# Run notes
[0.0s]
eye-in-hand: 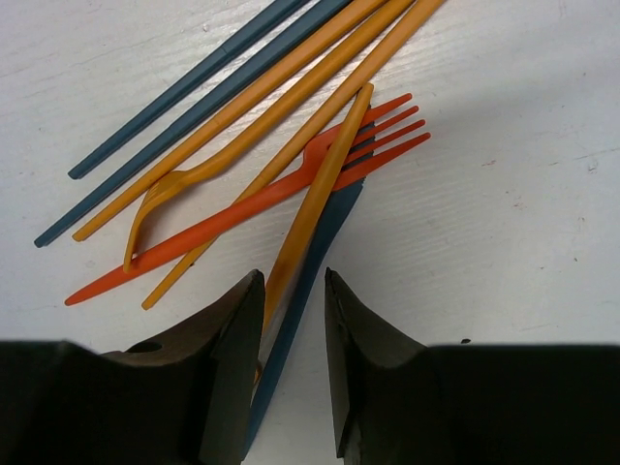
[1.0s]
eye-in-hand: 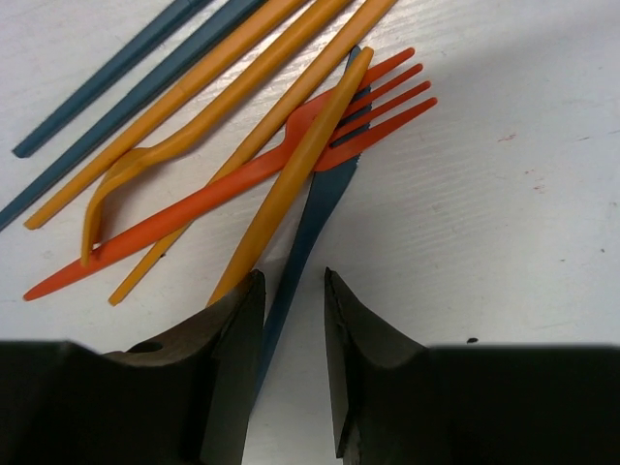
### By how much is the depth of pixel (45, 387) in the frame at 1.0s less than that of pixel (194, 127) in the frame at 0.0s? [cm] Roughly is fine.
12cm

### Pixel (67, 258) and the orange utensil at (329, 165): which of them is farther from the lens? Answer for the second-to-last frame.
pixel (67, 258)

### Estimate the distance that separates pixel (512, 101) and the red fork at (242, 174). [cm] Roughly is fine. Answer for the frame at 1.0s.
9cm

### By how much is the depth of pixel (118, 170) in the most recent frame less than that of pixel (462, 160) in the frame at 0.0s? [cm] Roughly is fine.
3cm

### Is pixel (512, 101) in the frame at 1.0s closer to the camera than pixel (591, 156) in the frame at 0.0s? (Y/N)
Y

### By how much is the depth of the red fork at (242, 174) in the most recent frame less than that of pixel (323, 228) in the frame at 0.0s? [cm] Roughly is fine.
3cm

